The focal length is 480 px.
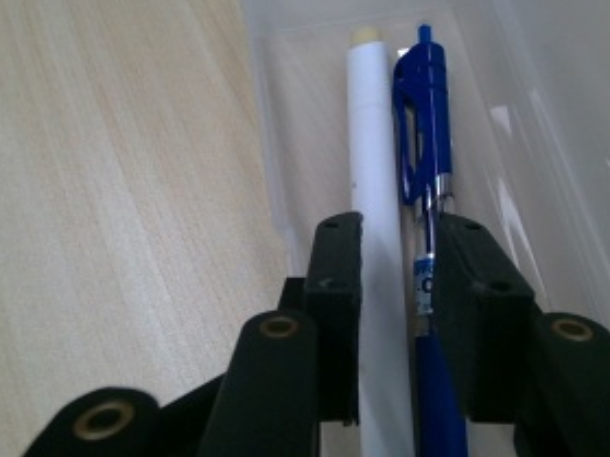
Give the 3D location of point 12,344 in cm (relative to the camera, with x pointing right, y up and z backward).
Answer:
(-7.7, -3.1, -13.3)

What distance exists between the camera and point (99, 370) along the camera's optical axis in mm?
130

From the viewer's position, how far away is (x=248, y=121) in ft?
0.487

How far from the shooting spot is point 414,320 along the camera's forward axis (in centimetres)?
11.7

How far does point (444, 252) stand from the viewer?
0.277 feet

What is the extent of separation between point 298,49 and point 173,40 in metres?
0.041

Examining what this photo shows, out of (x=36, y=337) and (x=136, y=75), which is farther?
(x=136, y=75)

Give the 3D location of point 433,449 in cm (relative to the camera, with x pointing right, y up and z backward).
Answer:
(3.0, -5.1, -10.8)

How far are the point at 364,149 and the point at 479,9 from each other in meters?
0.071

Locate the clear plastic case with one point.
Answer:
(565,173)

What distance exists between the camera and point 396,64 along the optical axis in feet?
0.463

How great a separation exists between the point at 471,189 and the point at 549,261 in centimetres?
3.0

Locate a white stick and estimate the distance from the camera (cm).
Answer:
[372,149], 13.0 cm

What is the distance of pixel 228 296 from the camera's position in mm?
133

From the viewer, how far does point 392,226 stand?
0.411 feet

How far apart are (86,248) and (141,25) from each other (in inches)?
3.04

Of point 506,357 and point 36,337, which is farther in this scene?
point 36,337

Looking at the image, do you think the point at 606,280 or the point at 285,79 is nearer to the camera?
the point at 606,280

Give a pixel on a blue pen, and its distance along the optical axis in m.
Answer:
(425, 119), 0.132 m

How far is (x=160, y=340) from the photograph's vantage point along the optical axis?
5.14 inches
